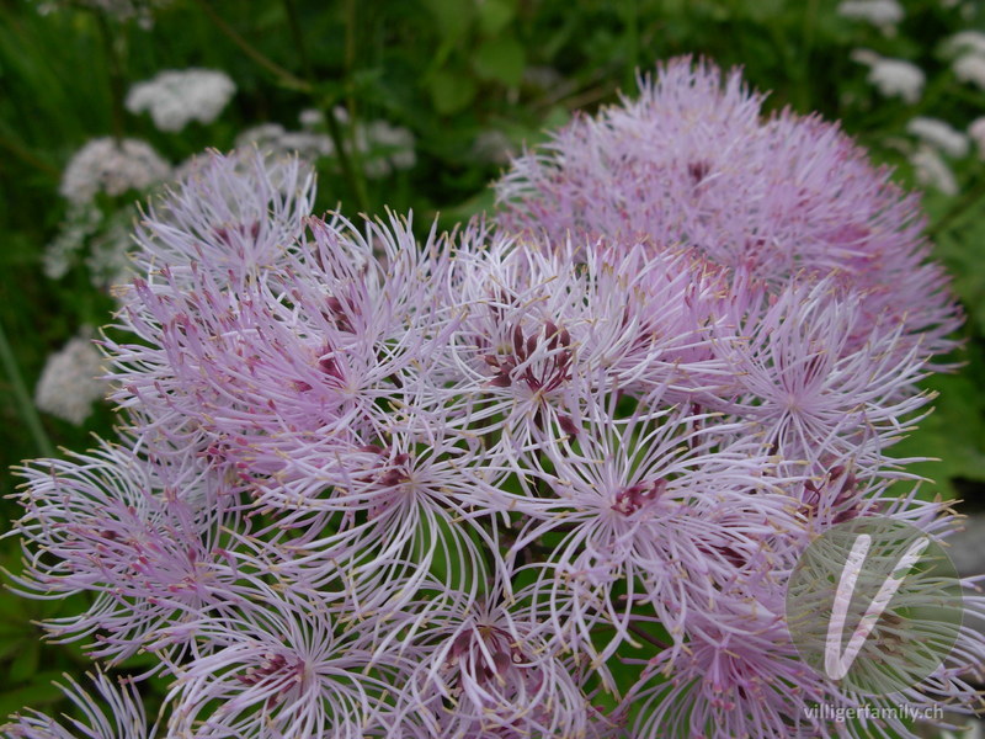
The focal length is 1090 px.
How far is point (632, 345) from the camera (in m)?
0.211
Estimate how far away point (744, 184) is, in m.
0.268
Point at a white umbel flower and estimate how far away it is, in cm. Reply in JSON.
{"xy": [111, 169], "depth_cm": 38.9}
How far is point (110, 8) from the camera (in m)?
0.378
